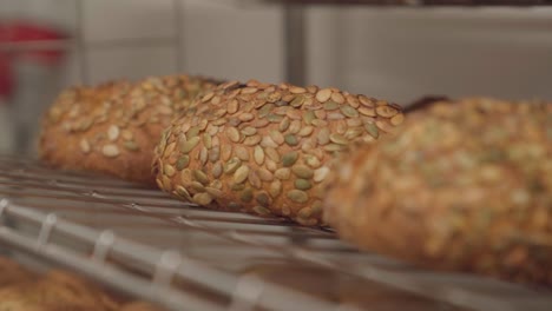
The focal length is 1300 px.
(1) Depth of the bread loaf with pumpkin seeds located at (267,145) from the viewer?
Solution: The scene depth at the bread loaf with pumpkin seeds located at (267,145) is 81.6 centimetres.
